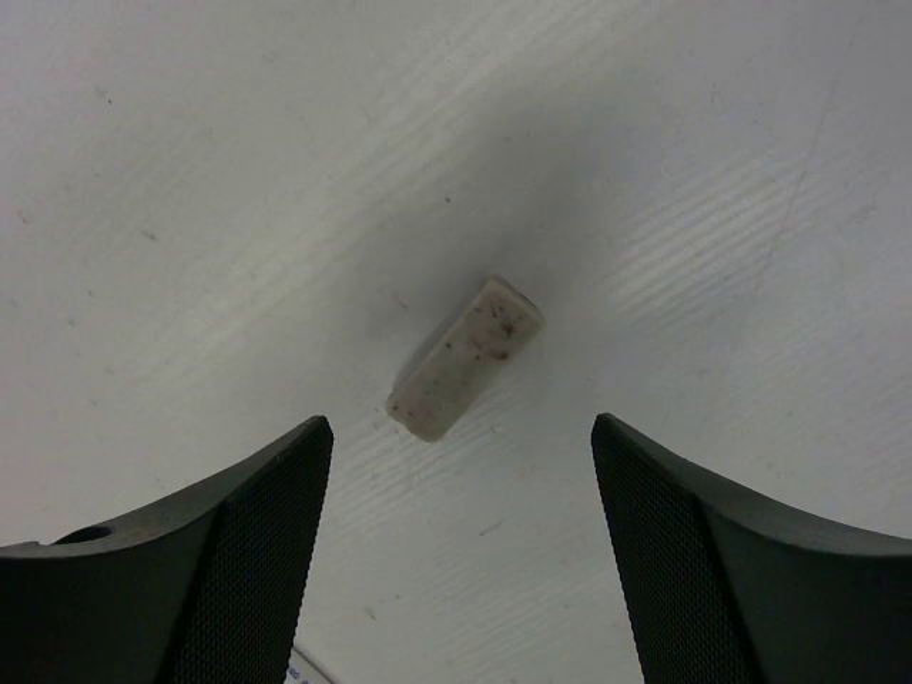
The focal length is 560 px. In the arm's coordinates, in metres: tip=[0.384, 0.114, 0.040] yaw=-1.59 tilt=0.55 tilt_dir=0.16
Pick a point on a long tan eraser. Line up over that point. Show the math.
Long tan eraser: pixel (486, 335)
Spot straight below the gripper: (470, 388)
Error right in the image ≈ 0.005 m
Error up in the image ≈ 0.017 m
Image right, in the arm's axes = (cos(yaw), sin(yaw)) = (cos(-1.59), sin(-1.59)) = (-0.019, -1.000)
Image up, in the arm's axes = (-sin(yaw), cos(yaw)) = (1.000, -0.019)
Move = error right · image right + error up · image up = 0.005 · (-0.019, -1.000) + 0.017 · (1.000, -0.019) = (0.017, -0.005) m
Target = tip + move = (0.384, 0.114) + (0.017, -0.005) = (0.401, 0.109) m
Length of the move = √(0.017² + (-0.005)²) = 0.018 m
Already lined up (within 0.02 m)? 0.018 < 0.02, so yes
